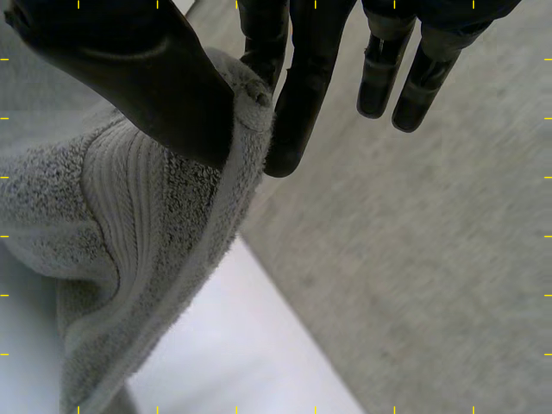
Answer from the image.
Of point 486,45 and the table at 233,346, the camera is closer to the table at 233,346.
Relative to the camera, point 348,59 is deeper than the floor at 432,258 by 10.8 centimetres.
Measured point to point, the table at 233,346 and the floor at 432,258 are 38.6 centimetres apart.
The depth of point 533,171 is 55.9 centimetres.
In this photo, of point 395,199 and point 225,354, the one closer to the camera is point 225,354.
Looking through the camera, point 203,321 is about 51.3 centimetres away.
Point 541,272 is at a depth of 54.3 centimetres.
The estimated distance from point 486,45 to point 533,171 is 24.1 centimetres.
